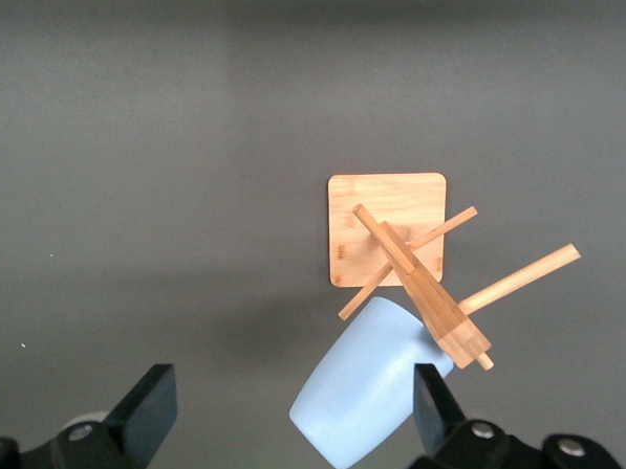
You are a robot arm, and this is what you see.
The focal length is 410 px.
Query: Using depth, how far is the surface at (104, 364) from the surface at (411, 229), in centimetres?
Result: 51.6 cm
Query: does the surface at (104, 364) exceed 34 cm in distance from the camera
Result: yes
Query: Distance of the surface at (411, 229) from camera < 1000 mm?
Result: yes
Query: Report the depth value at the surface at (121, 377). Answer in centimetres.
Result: 63.6 cm
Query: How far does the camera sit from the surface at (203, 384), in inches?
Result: 25.1 in
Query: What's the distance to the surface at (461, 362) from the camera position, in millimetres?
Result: 249 mm
